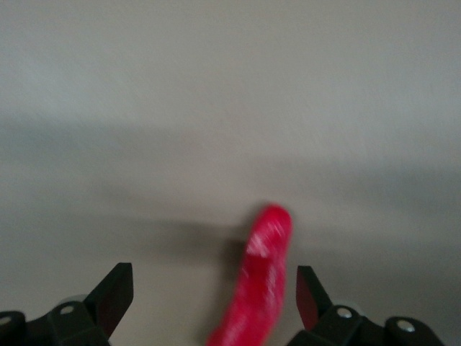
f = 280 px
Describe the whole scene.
A shiny, elongated pinkish-red object with a rounded tip lies on a plain pale grey surface, between the two black jaws of a gripper. Soft shadows fall across the surface. The object runs off the bottom edge of the photo.
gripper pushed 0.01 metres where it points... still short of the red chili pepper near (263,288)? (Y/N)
Y
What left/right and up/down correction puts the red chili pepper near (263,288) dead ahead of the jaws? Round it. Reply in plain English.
To point right at the red chili pepper near (263,288), I need to shift 0.03 metres to the right and 0.02 metres down.
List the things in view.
Two black gripper jaws, an elongated pinkish-red object, a pale grey surface
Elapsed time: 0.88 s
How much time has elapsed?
The elapsed time is 0.88 s.
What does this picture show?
It shows a glossy, pinkish-red elongated object between the black jaws of a gripper, against a plain grey surface.
